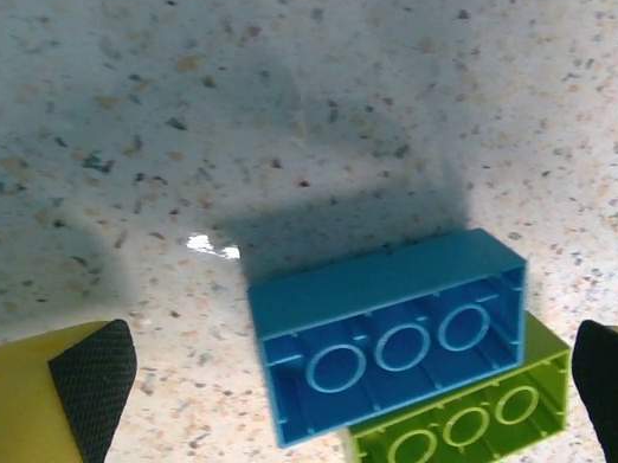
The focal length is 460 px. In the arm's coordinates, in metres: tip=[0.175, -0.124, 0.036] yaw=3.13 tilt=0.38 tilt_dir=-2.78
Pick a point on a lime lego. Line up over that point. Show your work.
Lime lego: at (474, 423)
Going straight down, the gripper lands at: (342, 325)
Gap right in the image: about 0.037 m
Gap up in the image: about -0.043 m
Image right, in the arm's axes = (cos(yaw), sin(yaw)) = (cos(3.13), sin(3.13)) = (-1.000, 0.012)
Image up, in the arm's axes = (-sin(yaw), cos(yaw)) = (-0.012, -1.000)
Move = gap right * image right + gap up * image up = 0.037 * (-1.000, 0.012) + (-0.043) * (-0.012, -1.000) = (-0.036, 0.043) m
Goal = tip + move = (0.175, -0.124) + (-0.036, 0.043) = (0.139, -0.081) m
Distance to move = sqrt((-0.036)^2 + 0.043^2) = 0.056 m
Lined up already (within 0.02 m)? 0.056 >= 0.02, so no
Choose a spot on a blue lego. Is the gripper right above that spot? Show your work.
Blue lego: at (390, 333)
Going straight down, the gripper lands at: (342, 325)
Gap right in the image: about 0.010 m
Gap up in the image: about -0.002 m
Image right, in the arm's axes = (cos(yaw), sin(yaw)) = (cos(3.13), sin(3.13)) = (-1.000, 0.012)
Image up, in the arm's axes = (-sin(yaw), cos(yaw)) = (-0.012, -1.000)
Move = gap right * image right + gap up * image up = 0.010 * (-1.000, 0.012) + (-0.002) * (-0.012, -1.000) = (-0.010, 0.002) m
Goal = tip + move = (0.175, -0.124) + (-0.010, 0.002) = (0.165, -0.122) m
Distance to move = sqrt((-0.010)^2 + 0.002^2) = 0.010 m
Lined up (within 0.02 m)? 0.010 < 0.02, so yes
